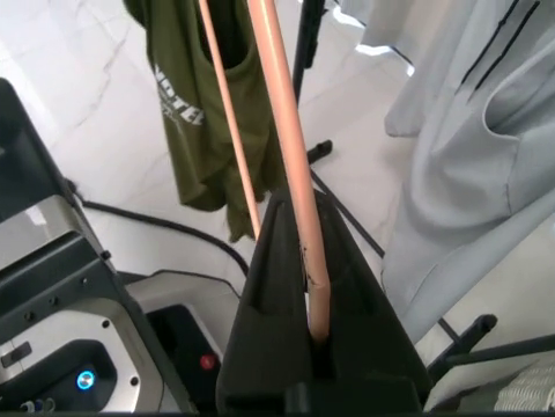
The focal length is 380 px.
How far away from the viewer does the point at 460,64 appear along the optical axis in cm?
58.2

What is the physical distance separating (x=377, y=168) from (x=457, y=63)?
2.355 feet

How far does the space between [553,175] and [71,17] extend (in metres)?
1.76

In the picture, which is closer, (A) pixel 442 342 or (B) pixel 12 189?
(B) pixel 12 189

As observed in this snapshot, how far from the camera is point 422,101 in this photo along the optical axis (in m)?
0.74

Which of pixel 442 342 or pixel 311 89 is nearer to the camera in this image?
pixel 442 342

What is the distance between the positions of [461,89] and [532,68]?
0.22 meters

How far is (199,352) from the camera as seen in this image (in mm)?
750

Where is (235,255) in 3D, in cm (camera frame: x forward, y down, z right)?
(111.2, 13.8, -12.5)

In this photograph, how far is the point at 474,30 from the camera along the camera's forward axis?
55.5cm

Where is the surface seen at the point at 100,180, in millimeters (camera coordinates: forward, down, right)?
(1194, -93, -576)

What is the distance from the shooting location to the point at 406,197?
0.70m

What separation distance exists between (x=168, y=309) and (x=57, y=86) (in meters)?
1.05

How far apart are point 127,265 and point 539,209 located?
1.01 m

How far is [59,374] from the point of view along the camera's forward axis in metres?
0.34

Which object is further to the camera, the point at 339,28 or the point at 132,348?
the point at 339,28

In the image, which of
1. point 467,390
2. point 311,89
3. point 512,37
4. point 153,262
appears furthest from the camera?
point 311,89

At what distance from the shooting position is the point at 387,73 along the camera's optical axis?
1.50m

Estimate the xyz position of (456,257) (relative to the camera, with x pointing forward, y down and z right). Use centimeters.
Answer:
(52.3, 6.8, 24.9)

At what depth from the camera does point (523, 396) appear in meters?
0.62

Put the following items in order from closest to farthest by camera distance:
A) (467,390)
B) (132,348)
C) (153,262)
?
1. (132,348)
2. (467,390)
3. (153,262)

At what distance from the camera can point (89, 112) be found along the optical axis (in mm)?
1303

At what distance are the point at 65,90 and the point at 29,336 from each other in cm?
125.6
